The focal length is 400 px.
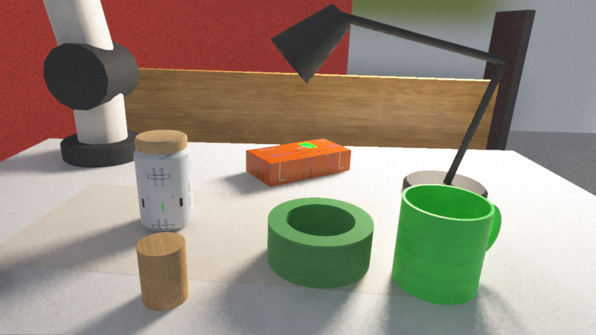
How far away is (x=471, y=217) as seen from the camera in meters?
0.413

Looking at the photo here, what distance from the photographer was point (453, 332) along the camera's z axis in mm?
345

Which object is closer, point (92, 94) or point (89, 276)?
point (89, 276)

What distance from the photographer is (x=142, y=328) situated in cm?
33.5

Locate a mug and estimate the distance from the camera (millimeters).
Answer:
(443, 243), 358 millimeters

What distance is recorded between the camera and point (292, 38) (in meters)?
0.503

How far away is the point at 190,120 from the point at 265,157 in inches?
16.03

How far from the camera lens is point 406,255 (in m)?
0.387

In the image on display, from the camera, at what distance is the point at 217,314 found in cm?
35.4

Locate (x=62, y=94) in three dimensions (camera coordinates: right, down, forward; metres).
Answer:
(-0.391, -0.122, 0.658)

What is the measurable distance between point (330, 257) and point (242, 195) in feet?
0.830

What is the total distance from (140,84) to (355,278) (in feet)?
2.512

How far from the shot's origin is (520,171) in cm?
75.9

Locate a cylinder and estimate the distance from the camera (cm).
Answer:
(163, 270), 34.3 cm

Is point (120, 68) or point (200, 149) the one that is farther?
point (200, 149)

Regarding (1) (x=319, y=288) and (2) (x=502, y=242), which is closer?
(1) (x=319, y=288)

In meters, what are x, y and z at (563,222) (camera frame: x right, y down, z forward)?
(0.372, 0.077, 0.557)

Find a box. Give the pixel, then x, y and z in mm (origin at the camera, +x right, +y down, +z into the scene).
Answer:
(297, 161), at (-1, -9, 653)

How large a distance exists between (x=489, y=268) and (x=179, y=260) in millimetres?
330

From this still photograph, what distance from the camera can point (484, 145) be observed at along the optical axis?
1.029 meters
